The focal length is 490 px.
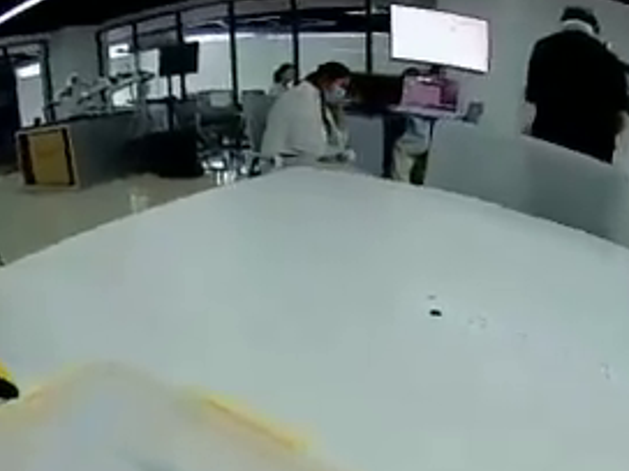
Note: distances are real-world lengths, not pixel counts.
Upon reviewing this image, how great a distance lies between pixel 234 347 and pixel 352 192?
0.616 m

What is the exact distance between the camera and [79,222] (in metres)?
3.019

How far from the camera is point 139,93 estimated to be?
15.599 ft

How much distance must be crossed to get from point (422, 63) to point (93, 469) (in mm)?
2686

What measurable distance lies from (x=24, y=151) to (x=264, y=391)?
5078 millimetres

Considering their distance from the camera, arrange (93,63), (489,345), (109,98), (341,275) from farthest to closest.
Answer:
(93,63), (109,98), (341,275), (489,345)

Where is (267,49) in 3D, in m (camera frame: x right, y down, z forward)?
(-0.391, -1.996, 4.885)

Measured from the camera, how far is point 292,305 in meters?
0.441

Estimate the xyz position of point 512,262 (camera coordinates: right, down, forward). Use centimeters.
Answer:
(27.0, 1.9, 63.1)

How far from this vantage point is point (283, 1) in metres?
4.710

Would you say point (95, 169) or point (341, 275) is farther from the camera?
point (95, 169)

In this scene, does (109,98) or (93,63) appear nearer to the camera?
(109,98)

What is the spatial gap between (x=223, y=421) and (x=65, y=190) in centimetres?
440.2

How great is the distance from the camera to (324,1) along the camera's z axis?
454.7cm

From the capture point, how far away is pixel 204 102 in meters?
4.744

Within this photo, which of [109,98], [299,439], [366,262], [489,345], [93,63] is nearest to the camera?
[299,439]

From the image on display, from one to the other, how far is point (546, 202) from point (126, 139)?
4.336m

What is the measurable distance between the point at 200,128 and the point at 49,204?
1.580 meters

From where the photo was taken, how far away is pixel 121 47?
541.6cm

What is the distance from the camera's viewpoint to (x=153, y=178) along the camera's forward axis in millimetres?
4336

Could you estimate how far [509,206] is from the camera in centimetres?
96.7

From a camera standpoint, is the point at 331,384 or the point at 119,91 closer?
the point at 331,384

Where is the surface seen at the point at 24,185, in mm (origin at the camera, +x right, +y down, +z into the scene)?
(-2941, -703, 4479)
